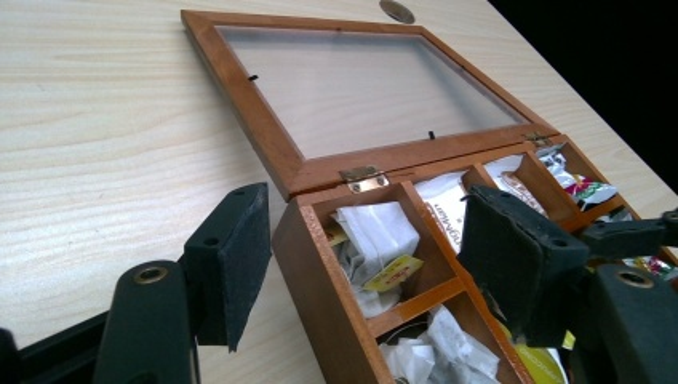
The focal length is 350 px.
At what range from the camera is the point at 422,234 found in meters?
0.181

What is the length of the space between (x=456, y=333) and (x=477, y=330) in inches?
0.42

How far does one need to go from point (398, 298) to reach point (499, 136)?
0.148 meters

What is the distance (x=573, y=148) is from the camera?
0.289 metres

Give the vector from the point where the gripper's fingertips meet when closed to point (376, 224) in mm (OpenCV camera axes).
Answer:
(9, 9, 61)

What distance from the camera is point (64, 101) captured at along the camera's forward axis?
0.651 feet

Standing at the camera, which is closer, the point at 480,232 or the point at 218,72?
the point at 480,232

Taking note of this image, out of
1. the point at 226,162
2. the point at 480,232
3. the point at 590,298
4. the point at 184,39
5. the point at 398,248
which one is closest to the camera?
the point at 590,298

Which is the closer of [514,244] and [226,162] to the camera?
[514,244]

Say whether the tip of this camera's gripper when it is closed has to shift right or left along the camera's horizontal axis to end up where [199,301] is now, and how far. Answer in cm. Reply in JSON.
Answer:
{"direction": "left", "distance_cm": 3.7}

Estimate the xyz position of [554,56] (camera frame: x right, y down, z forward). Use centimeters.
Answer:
(45.8, -28.9, 73.3)

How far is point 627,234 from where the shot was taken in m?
0.202

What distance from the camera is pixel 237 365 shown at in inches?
6.23

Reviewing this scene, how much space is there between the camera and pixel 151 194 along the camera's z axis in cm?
18.7

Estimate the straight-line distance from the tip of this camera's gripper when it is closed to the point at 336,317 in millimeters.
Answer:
57

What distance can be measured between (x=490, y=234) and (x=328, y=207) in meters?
0.093

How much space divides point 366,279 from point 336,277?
2.7 centimetres

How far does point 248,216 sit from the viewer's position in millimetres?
81

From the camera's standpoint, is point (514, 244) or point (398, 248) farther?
point (398, 248)

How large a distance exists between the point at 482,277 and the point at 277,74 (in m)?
0.220

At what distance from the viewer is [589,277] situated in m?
0.066

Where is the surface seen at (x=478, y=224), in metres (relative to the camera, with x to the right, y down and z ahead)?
(0.037, 0.009, 0.091)

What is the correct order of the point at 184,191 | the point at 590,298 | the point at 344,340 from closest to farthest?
1. the point at 590,298
2. the point at 344,340
3. the point at 184,191

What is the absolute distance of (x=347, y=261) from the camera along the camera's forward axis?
0.553ft

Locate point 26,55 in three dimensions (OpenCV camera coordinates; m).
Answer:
(-0.187, -0.082, 0.206)

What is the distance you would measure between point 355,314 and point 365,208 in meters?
0.058

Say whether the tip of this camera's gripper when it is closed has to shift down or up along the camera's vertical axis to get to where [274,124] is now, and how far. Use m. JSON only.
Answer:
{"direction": "up", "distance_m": 0.046}
